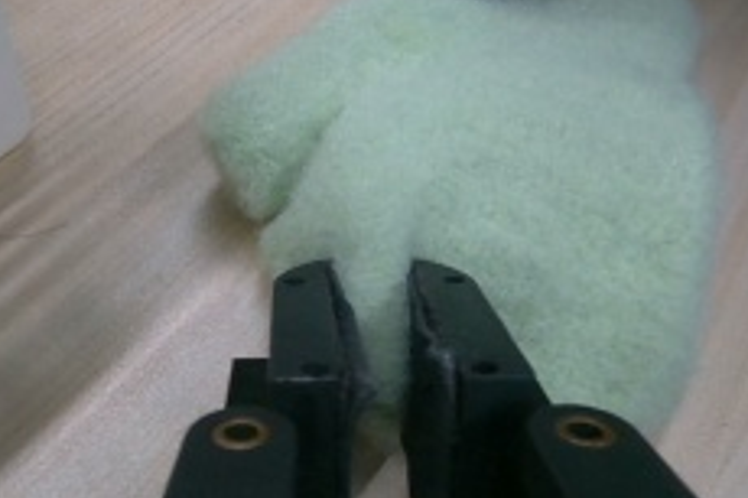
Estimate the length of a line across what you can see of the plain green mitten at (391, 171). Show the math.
Real span ≈ 7.3 cm
Endpoints: (216, 154), (714, 203)
Span in pixels = √((714 − 216)² + (203 − 154)²) = 500 px
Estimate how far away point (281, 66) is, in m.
0.105
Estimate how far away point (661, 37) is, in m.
0.133
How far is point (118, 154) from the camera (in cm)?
12.8
